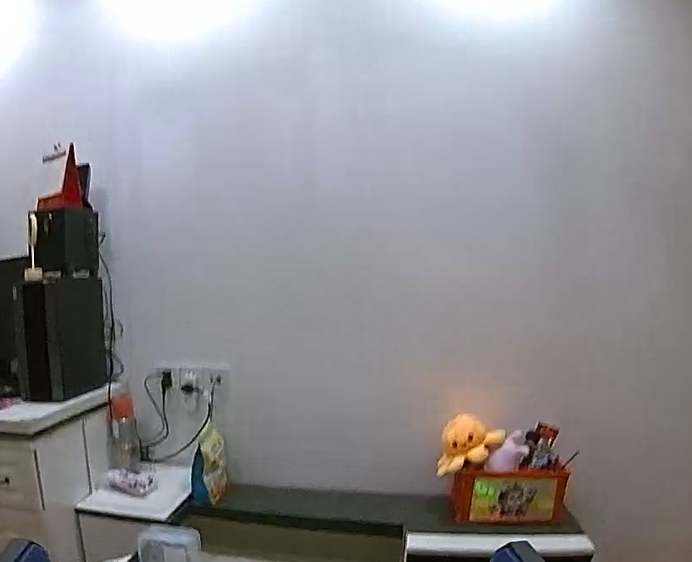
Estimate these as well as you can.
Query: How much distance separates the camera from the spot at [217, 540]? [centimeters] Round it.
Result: Roughly 56 cm from the viewpoint.
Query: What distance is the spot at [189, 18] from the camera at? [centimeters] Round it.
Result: That's 165 cm.
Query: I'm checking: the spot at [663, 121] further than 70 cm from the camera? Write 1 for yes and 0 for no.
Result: 1
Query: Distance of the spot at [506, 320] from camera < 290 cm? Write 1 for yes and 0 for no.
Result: 1
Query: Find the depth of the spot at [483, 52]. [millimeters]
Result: 1571 mm or so.
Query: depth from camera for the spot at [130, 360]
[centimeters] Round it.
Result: It's about 160 cm away.
